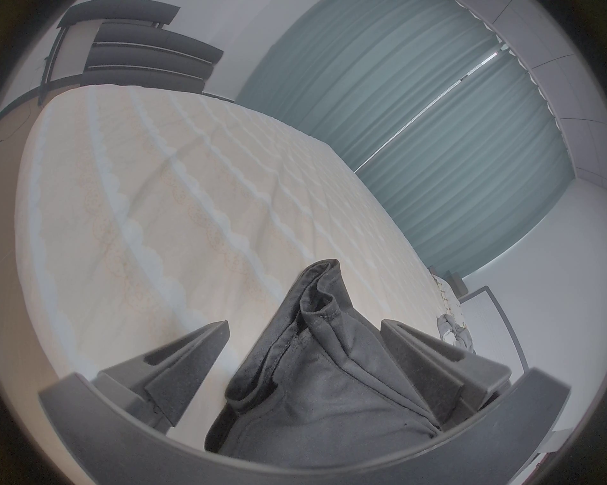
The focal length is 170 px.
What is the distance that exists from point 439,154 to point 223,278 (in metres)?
1.79

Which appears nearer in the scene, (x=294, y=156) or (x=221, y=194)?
(x=221, y=194)

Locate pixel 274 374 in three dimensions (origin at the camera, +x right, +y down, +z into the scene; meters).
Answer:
(-0.021, 0.093, 0.095)

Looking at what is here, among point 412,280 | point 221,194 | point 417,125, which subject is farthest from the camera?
point 417,125

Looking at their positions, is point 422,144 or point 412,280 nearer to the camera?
point 412,280

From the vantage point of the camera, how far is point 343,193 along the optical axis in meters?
0.53

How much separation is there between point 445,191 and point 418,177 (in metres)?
0.30

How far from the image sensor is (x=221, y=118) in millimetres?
282

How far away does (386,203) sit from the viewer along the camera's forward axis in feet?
4.82

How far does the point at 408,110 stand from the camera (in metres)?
1.04

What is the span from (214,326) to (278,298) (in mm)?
81

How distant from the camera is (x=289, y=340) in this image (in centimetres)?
12.4

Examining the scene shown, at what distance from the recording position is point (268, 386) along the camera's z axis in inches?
3.50

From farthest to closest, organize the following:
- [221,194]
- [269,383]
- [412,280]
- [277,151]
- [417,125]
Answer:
[417,125]
[412,280]
[277,151]
[221,194]
[269,383]

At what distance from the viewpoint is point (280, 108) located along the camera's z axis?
141.4cm

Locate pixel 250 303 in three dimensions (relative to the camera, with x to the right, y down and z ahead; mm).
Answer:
(-45, 52, 132)

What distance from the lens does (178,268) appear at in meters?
0.10

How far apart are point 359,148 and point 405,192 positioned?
0.59 m

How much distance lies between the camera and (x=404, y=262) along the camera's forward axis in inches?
25.07

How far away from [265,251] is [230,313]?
7.7cm

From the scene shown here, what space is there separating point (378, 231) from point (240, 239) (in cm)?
53.5

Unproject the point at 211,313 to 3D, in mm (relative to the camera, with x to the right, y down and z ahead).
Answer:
(-67, 52, 105)

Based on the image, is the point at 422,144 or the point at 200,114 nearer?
the point at 200,114
